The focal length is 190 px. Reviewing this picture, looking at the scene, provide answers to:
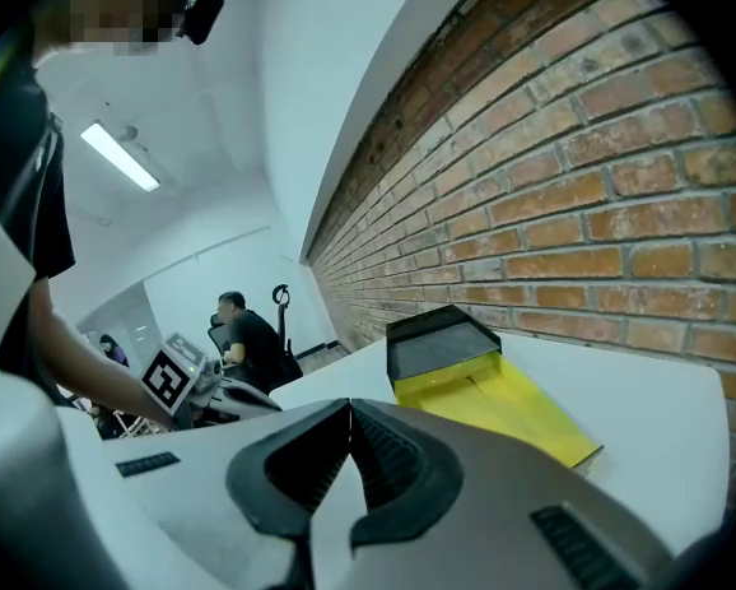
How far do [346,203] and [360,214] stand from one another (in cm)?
14.8

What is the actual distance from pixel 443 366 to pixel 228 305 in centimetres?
157.1

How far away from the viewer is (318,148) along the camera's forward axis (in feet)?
2.09

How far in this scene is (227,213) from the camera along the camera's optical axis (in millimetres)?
2271

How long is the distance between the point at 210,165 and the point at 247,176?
0.57 metres

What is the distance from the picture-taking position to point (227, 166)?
2067mm

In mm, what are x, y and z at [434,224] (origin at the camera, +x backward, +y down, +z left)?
(-517, -197, -189)

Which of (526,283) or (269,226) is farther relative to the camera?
(269,226)

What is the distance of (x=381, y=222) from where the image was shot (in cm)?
74.2

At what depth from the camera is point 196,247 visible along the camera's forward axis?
6.978ft

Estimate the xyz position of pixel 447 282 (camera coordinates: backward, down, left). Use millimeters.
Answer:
(-551, -38, -235)

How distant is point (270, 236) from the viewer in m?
2.51

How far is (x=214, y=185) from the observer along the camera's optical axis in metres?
2.17

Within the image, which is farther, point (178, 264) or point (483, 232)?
point (178, 264)

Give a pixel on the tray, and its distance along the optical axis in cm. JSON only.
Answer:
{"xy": [507, 408], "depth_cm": 22.4}

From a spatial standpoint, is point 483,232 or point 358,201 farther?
point 358,201

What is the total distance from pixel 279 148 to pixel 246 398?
5.567ft

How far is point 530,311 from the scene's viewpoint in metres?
0.35
